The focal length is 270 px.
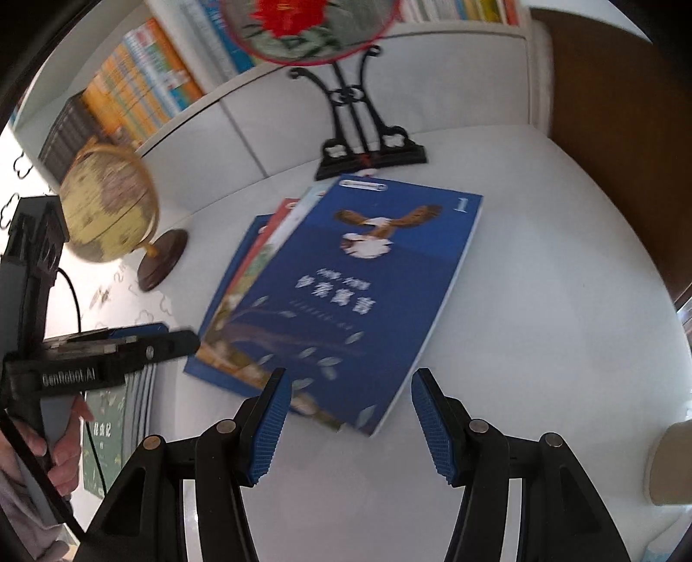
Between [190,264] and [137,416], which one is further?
[190,264]

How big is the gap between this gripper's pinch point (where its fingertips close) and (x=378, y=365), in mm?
68

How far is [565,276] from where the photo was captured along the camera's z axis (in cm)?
20.0

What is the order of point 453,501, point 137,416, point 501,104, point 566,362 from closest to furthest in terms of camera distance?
1. point 453,501
2. point 566,362
3. point 137,416
4. point 501,104

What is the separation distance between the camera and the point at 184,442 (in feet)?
0.223

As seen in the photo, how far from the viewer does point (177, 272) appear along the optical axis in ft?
1.247

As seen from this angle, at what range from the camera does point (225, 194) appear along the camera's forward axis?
1.331 ft

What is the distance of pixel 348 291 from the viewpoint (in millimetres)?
231

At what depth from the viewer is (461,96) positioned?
0.893 ft

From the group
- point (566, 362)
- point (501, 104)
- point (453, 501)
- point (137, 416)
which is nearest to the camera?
point (453, 501)

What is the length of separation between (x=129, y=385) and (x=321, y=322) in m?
0.262

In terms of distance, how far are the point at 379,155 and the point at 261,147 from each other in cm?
18.5

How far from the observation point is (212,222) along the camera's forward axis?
16.69 inches

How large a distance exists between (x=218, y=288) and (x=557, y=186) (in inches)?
19.12

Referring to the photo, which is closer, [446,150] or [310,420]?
[310,420]

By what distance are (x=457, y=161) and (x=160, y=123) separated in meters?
0.502

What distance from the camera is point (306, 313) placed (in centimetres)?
23.1

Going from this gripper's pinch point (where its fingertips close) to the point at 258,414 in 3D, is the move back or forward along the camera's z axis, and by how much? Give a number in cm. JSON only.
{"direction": "back", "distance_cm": 4.6}

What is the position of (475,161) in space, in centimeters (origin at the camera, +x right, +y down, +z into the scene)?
(18.6, -21.6, 31.8)

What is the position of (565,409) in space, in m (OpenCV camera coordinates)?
(0.173, 0.082, 0.148)

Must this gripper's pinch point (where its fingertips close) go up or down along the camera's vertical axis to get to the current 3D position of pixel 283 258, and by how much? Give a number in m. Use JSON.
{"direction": "up", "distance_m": 0.089}

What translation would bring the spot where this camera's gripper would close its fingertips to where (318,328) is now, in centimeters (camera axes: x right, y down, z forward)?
(-2.7, -1.9, 9.1)

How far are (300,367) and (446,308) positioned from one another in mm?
135

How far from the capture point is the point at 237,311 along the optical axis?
257 millimetres

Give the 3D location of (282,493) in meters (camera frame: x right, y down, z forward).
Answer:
(-0.055, 0.153, 0.174)

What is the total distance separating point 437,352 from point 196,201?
472 mm

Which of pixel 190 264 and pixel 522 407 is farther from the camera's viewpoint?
pixel 190 264
